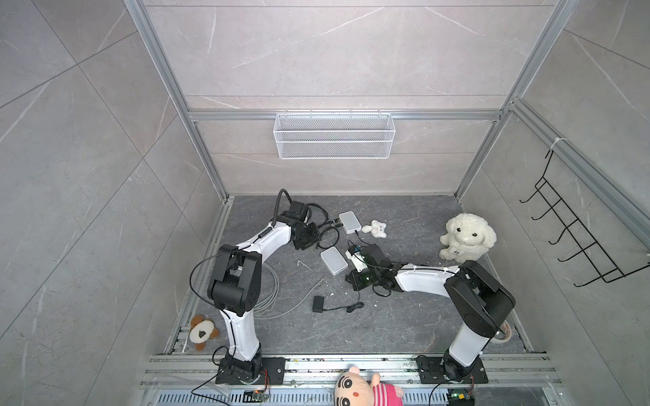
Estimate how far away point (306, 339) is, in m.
0.813
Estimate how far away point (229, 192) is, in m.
1.265
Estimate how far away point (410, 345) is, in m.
0.802
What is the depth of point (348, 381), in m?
0.666
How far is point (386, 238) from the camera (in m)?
1.062
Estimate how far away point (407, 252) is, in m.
1.030
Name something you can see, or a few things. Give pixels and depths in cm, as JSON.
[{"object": "grey cable bundle", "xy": [277, 287], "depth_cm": 91.0}, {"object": "small white plush toy", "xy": [376, 228], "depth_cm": 105.4}, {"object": "large white plush dog", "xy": [467, 239], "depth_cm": 87.0}, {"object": "pink striped cartoon doll", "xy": [353, 387], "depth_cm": 65.7}, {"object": "brown white plush toy", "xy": [203, 330], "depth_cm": 79.6}]
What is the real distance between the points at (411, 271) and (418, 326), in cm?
32.0
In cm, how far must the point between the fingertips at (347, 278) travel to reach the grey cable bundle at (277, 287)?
25.9
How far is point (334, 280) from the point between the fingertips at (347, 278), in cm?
5.0
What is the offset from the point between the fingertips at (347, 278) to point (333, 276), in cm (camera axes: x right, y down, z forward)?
-4.9, -0.4, 2.7
